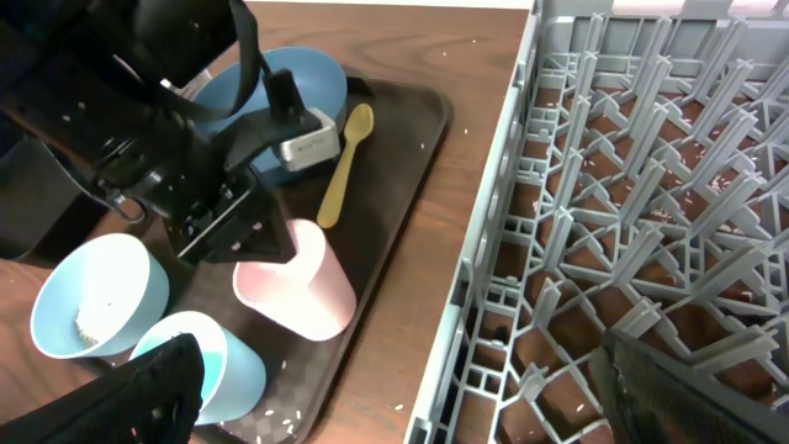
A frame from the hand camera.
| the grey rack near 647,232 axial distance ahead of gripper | 153 millimeters |
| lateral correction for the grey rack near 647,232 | right |
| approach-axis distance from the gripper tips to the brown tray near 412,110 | 405 millimeters |
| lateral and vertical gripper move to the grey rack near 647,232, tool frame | 160 millimeters right, 39 millimeters down |
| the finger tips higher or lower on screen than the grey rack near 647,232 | lower |
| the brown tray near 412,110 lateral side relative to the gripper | right |
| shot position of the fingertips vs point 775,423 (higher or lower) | higher |
